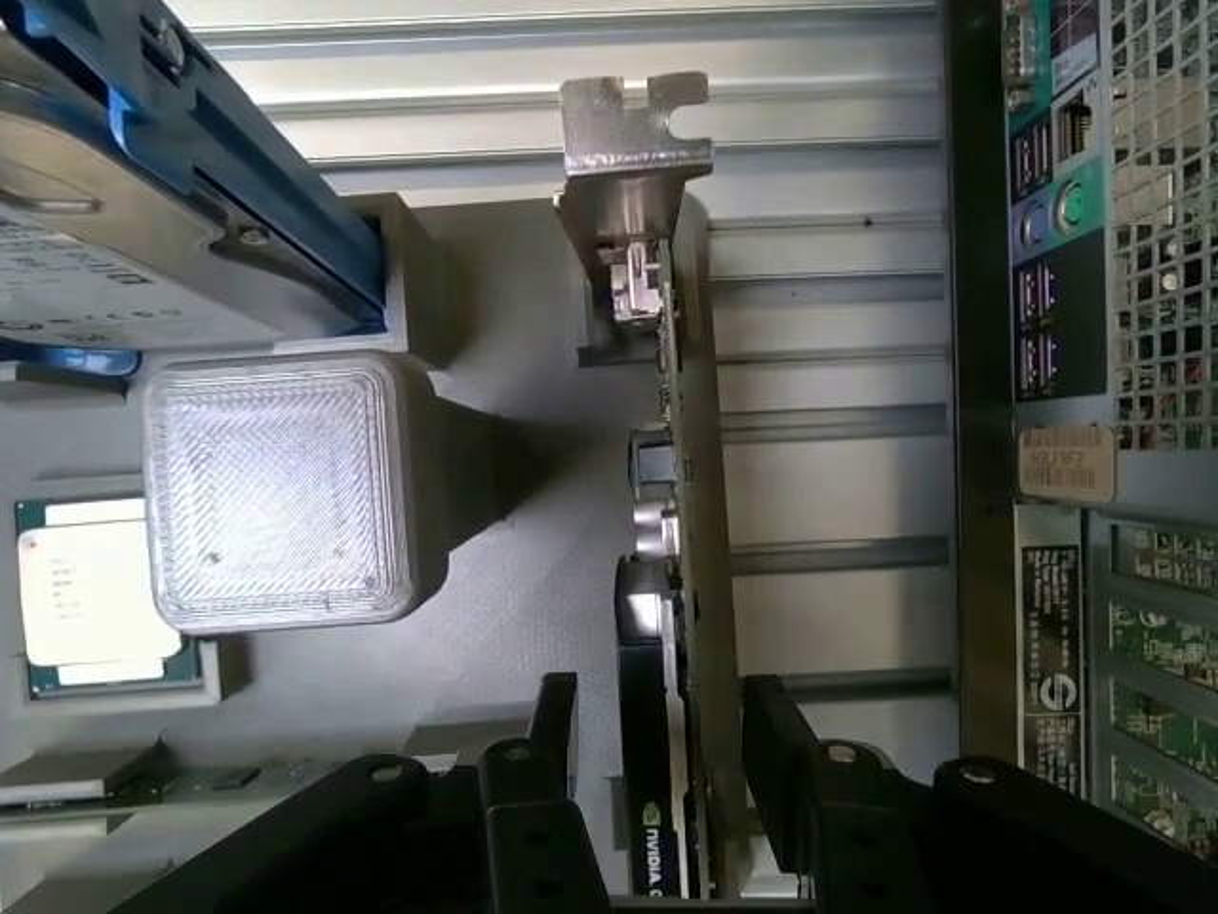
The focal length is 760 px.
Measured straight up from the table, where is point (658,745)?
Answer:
76 mm
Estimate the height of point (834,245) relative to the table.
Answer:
0 mm
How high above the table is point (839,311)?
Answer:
0 mm
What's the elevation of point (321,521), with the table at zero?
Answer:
140 mm
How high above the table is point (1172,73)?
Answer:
79 mm
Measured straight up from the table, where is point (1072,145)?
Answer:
49 mm
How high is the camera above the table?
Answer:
218 mm
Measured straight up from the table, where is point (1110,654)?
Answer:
30 mm
